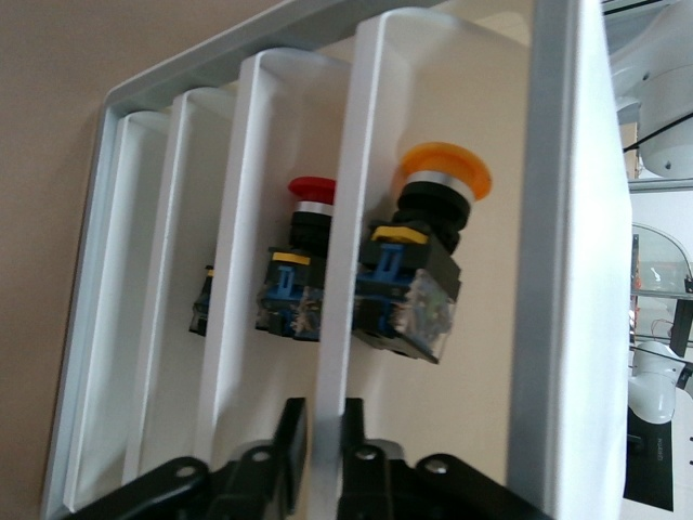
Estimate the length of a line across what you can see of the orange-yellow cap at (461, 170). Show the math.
Physical size ≈ 3.7 cm
Edge pixels: (407, 152), (491, 181)
Apparent size = √((491 − 407)² + (181 − 152)²) = 89 px
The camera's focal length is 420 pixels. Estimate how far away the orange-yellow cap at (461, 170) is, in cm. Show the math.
Depth = focal length × physical size ÷ apparent size = 420 × 3.7 ÷ 89 = 17.5 cm
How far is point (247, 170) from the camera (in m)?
0.19
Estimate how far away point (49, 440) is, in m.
0.26
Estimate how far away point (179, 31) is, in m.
0.33
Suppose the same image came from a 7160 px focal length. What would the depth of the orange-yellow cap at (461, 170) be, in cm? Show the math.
Depth = focal length × physical size ÷ apparent size = 7160 × 3.7 ÷ 89 = 297.7 cm
